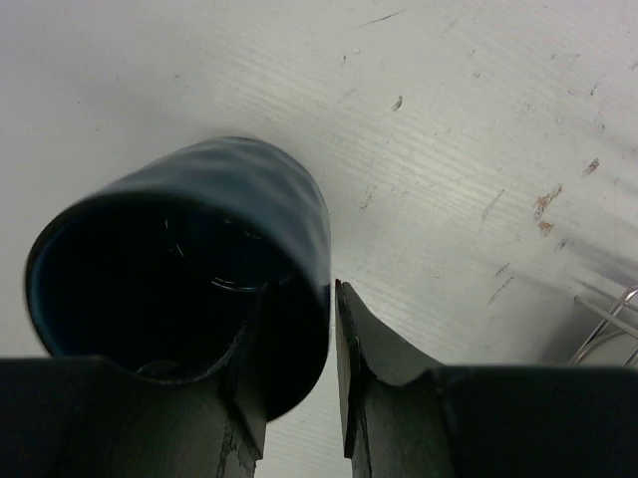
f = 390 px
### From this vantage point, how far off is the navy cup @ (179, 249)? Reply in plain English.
The camera sees the navy cup @ (179, 249) at a depth of 186 millimetres.

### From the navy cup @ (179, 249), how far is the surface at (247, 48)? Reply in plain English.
The direct distance between the navy cup @ (179, 249) and the surface at (247, 48) works out to 98 millimetres.

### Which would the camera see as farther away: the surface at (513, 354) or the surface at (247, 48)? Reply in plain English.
For the surface at (513, 354) versus the surface at (247, 48), the deeper object is the surface at (513, 354).

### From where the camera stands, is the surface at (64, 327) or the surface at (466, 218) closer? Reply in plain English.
Between the surface at (64, 327) and the surface at (466, 218), the lens is nearest to the surface at (64, 327).

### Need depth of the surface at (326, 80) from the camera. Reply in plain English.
The surface at (326, 80) lies at roughly 179 millimetres from the camera.

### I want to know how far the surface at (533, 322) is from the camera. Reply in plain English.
Measured from the camera, the surface at (533, 322) is 220 millimetres away.

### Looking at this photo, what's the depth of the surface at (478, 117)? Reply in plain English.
The camera is separated from the surface at (478, 117) by 188 millimetres.

